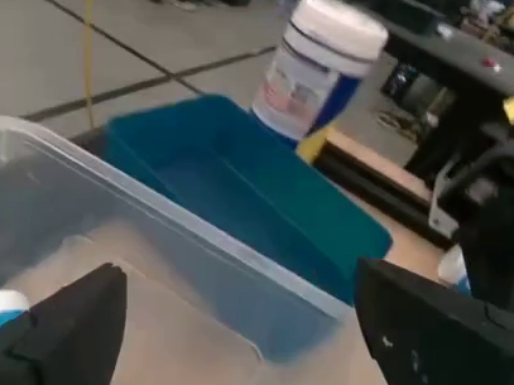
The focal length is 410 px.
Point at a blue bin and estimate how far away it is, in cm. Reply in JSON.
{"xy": [193, 148], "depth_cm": 49.9}
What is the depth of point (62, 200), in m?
0.233
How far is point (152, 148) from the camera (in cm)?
43.3
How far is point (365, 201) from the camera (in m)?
0.575
